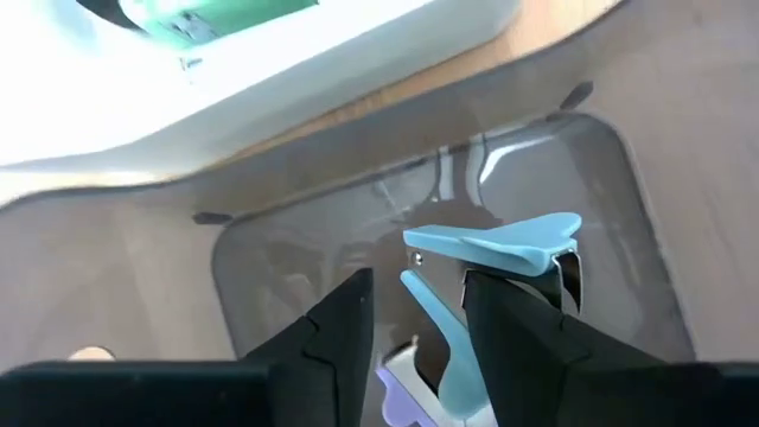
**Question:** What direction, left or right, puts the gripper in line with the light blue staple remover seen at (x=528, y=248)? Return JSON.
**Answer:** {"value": "right"}

